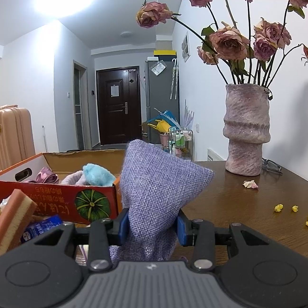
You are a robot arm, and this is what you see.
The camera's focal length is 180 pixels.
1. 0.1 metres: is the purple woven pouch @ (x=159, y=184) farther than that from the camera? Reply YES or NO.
YES
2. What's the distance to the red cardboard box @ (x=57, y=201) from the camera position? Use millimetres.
243 millimetres
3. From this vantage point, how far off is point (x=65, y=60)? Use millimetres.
2616 millimetres
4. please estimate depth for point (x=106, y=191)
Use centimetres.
23 centimetres
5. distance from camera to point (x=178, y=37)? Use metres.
2.33 metres
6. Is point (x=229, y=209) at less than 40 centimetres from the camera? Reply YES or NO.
YES
